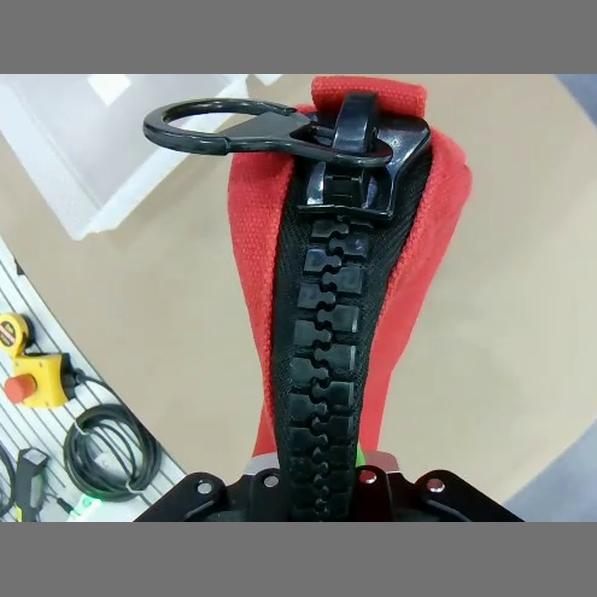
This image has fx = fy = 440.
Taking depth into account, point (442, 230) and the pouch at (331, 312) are 4.4 centimetres apart.
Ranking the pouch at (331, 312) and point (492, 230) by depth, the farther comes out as point (492, 230).
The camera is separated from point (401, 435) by 43.1 centimetres.
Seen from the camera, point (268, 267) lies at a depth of 10.0 centimetres.
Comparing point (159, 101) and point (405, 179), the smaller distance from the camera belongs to point (405, 179).
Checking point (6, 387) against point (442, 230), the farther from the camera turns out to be point (6, 387).
